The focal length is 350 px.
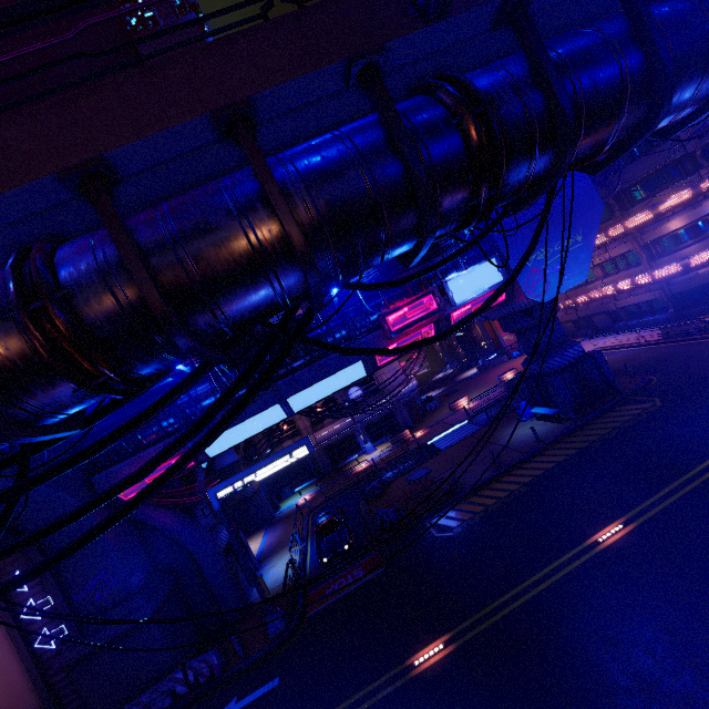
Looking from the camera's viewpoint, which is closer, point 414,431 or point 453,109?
point 453,109

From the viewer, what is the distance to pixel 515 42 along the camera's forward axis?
4.86 meters

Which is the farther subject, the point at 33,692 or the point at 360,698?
the point at 33,692

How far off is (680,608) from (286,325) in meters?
12.3

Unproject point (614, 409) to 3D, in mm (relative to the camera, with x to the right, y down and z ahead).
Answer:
(15366, 3244, 20969)

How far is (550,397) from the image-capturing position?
23953 millimetres

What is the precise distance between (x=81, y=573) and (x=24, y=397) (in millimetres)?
18679

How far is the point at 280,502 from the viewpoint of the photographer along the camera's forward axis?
37406 millimetres

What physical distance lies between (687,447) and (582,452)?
4.29 m

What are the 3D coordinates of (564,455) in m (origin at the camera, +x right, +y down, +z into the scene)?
(11.16, 5.39, 18.84)

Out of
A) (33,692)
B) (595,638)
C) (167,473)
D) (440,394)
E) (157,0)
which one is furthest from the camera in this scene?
(440,394)

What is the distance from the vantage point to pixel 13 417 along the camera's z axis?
3691 mm

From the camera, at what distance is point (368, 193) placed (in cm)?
392

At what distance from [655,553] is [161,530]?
70.4 feet

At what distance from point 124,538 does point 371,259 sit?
20.6 metres

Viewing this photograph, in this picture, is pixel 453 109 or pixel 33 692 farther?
pixel 33 692

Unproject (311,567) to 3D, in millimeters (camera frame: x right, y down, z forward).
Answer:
(-2525, 12623, 20984)

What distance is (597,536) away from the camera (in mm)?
12672

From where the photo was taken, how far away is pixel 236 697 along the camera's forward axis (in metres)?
14.0

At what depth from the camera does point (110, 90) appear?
131 inches

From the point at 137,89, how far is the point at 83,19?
234 ft

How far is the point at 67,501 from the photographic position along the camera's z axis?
1590 centimetres

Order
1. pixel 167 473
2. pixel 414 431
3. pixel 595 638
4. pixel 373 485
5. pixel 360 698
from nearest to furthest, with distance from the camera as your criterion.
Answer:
pixel 167 473
pixel 595 638
pixel 360 698
pixel 373 485
pixel 414 431
